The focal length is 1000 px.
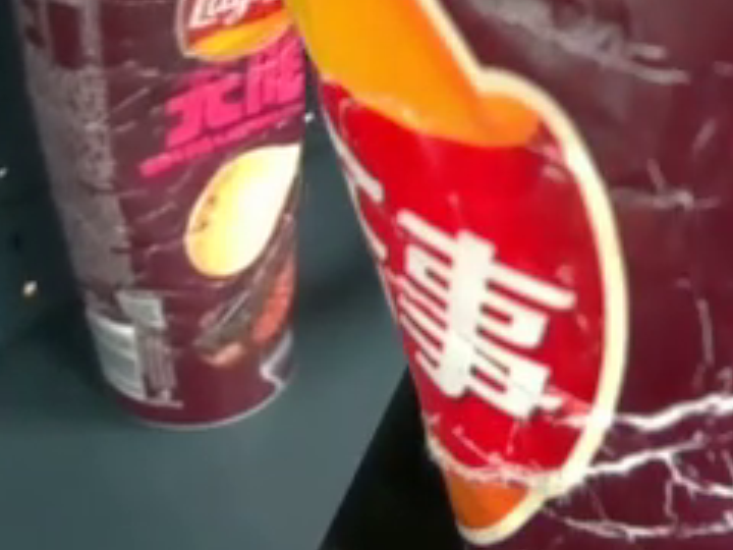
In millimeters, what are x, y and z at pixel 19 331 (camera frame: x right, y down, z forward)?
(-122, 20, 406)

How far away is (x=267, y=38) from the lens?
0.272 m

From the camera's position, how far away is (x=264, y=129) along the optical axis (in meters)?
0.295

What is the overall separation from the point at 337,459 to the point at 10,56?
0.173m

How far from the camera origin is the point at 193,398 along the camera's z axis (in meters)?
0.357

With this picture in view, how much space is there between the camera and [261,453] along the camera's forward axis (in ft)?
1.179

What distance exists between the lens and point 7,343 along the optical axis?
403mm

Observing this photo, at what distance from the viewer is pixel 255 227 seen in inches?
12.45

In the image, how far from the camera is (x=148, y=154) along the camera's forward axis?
0.942 ft

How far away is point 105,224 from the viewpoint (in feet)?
1.010

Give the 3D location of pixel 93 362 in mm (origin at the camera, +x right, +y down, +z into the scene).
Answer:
(-95, 31, 397)

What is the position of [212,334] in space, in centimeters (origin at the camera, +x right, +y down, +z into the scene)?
(-4.6, 1.9, 33.8)

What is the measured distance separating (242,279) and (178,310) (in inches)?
0.82

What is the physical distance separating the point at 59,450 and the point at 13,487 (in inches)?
0.72

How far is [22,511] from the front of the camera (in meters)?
0.345
